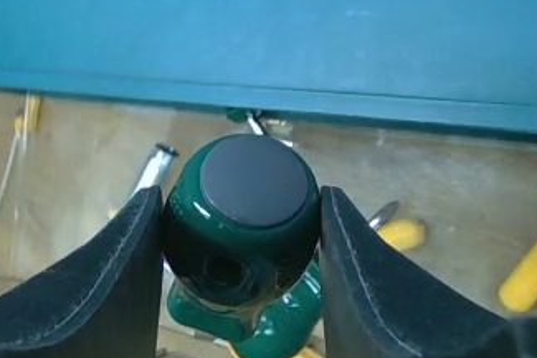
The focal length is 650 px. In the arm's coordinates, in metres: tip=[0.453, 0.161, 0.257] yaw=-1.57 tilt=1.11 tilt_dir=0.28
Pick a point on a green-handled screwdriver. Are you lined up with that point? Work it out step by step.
Green-handled screwdriver: at (238, 188)
Where the gripper would land if lowered straight down: (244, 202)
Offset right in the picture ≈ 0.008 m
Offset up in the picture ≈ 0.003 m
Picture right, in the arm's axes = (cos(yaw), sin(yaw)) = (cos(-1.57), sin(-1.57)) = (0.001, -1.000)
Picture up, in the arm's axes = (-sin(yaw), cos(yaw)) = (1.000, 0.001)
Move = offset right · picture right + offset up · picture up = 0.008 · (0.001, -1.000) + 0.003 · (1.000, 0.001) = (0.003, -0.008) m
Target = tip + move = (0.453, 0.161) + (0.003, -0.008) = (0.456, 0.153) m
Length of the move = √(0.003² + (-0.008)²) = 0.009 m
Lined up (within 0.02 m)? 0.009 < 0.02, so yes
